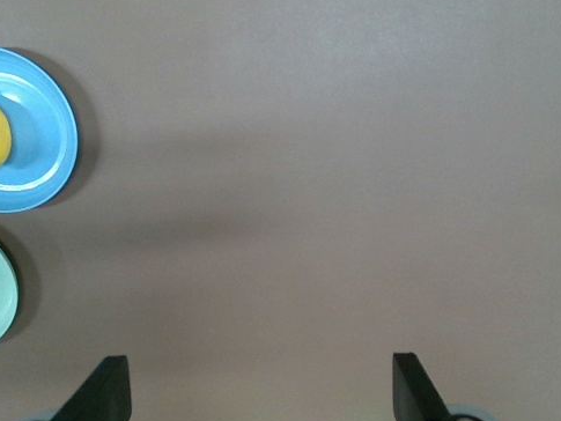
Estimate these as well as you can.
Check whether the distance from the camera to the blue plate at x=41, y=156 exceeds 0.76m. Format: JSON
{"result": false}
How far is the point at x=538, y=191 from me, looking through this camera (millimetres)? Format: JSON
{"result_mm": 574}
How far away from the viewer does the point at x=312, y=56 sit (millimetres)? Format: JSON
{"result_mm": 528}
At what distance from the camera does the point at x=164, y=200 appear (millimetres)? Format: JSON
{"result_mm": 577}
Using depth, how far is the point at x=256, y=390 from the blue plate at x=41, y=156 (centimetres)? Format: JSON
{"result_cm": 42.9}
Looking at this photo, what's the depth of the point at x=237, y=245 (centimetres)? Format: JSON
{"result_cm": 59.4}
